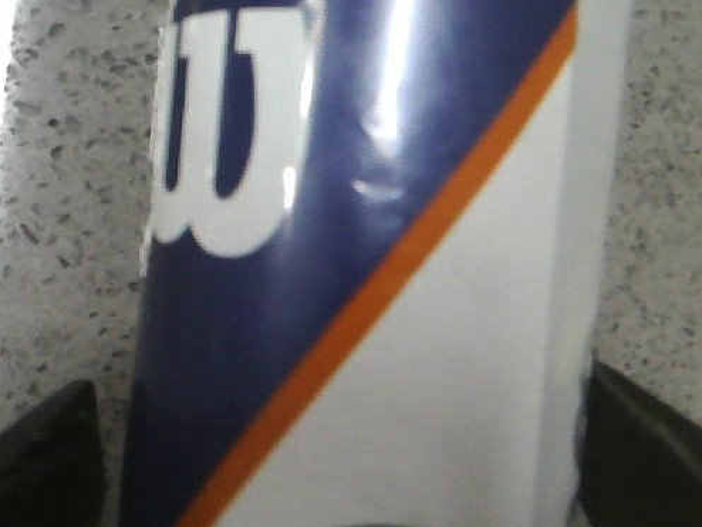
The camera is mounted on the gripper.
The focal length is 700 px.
Prompt: What's the depth of the surface at <557, 213> in this frame?
Response: Somewhere near 8.4 cm.

Prompt: Find which of the surface at <382, 196> and the surface at <85, 159> lies farther from the camera.
Response: That's the surface at <85, 159>.

Prompt: Depth estimate for the surface at <576, 129>, please.
Response: Maybe 8.4 cm.

Prompt: What's the range from the camera to the surface at <292, 311>?
Response: The depth is 7.9 cm.

Prompt: Please report the distance between the lens and the surface at <365, 317>.
Response: About 7.8 cm.

Prompt: How far away from the viewer does the surface at <44, 469> sit?
Response: The surface at <44, 469> sits about 8.5 cm away.

